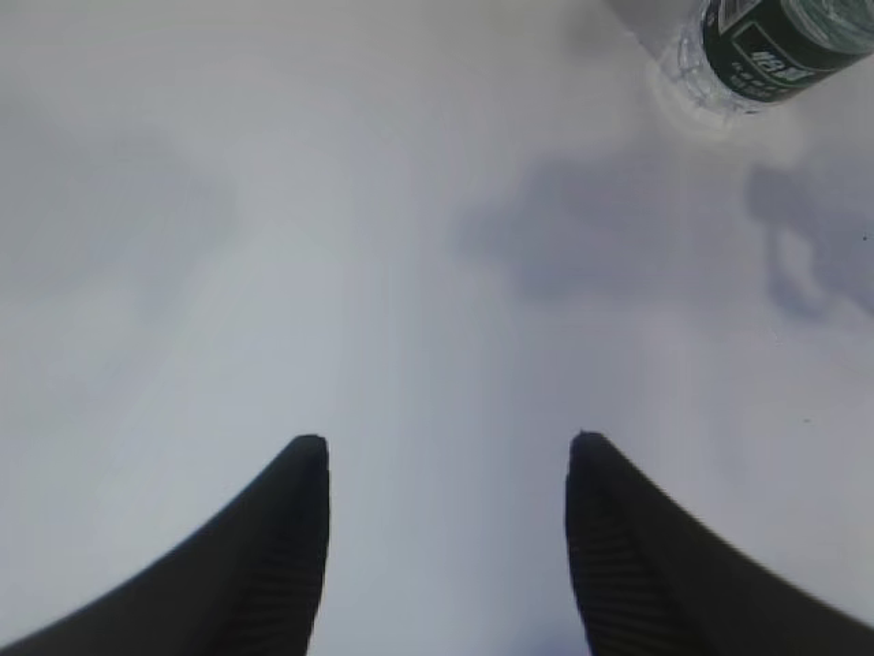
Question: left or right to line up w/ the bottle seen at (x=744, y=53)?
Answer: Right

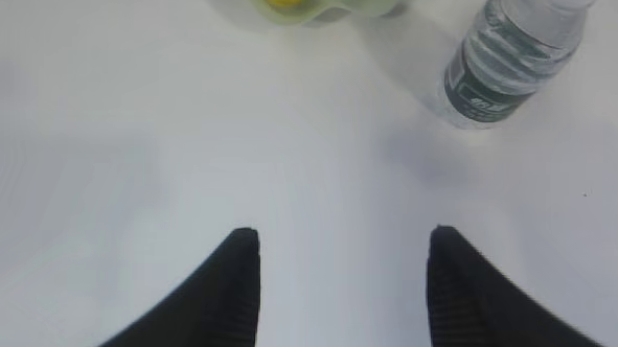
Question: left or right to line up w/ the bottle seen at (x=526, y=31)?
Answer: Right

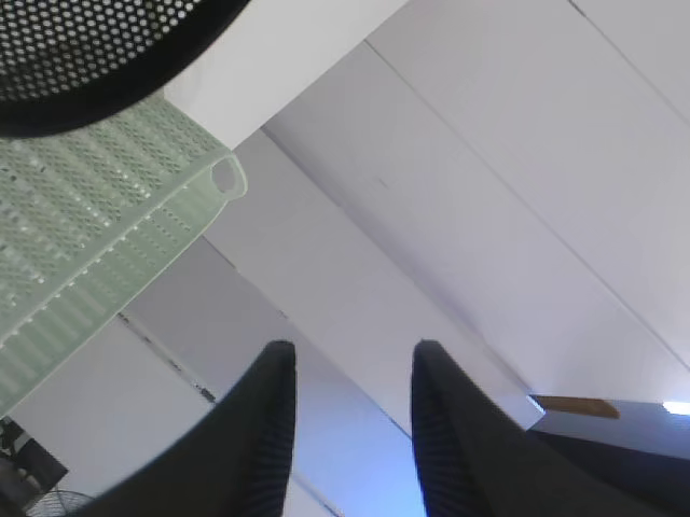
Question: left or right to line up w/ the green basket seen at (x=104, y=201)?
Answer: Left

